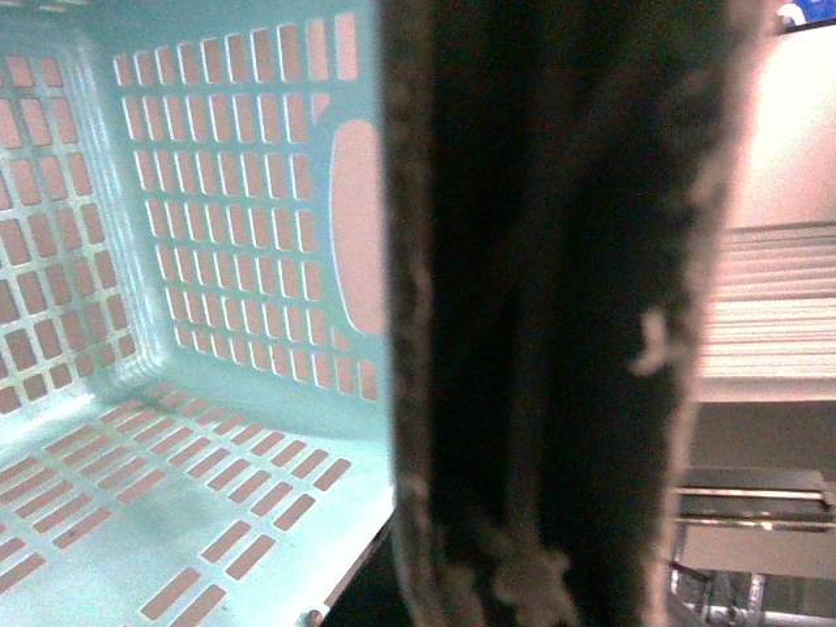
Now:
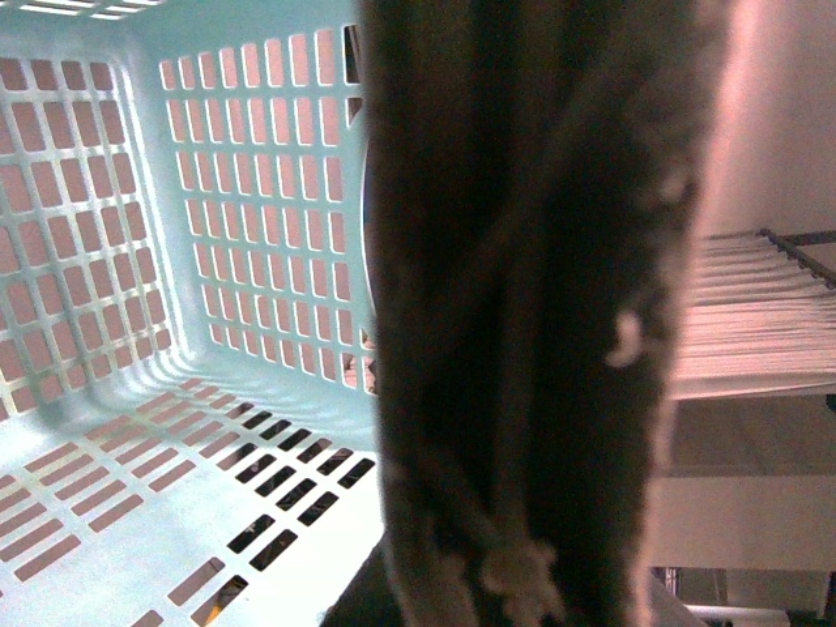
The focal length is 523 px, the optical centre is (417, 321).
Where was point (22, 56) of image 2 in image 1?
out of view
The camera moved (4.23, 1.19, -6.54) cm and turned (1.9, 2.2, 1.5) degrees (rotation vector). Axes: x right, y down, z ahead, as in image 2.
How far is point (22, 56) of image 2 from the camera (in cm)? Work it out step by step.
Match in image 1: out of view, so can't triangulate
Depth by eye ≈ 24.4 cm
